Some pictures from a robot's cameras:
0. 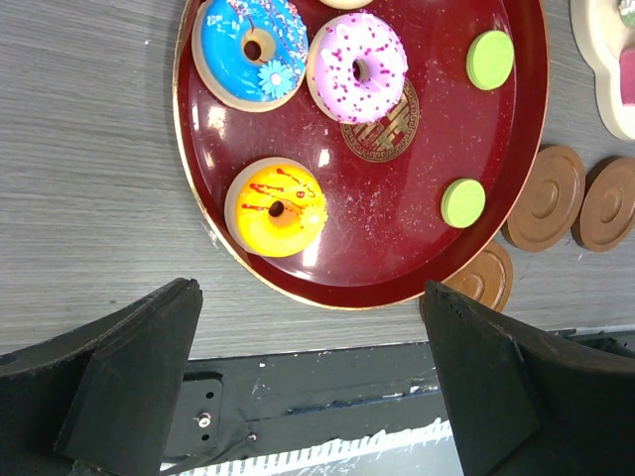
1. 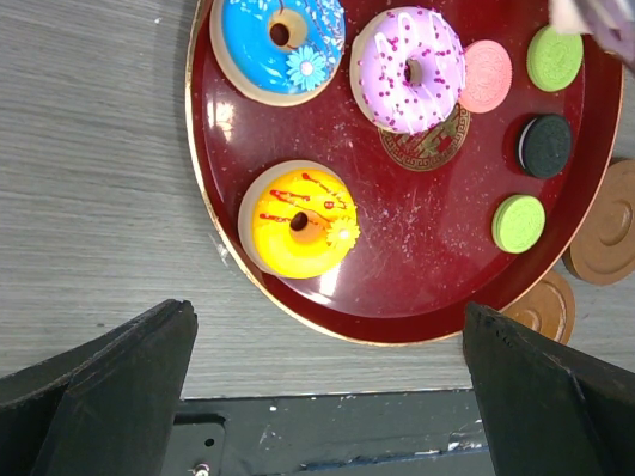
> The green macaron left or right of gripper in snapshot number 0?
right
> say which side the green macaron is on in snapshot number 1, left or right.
right
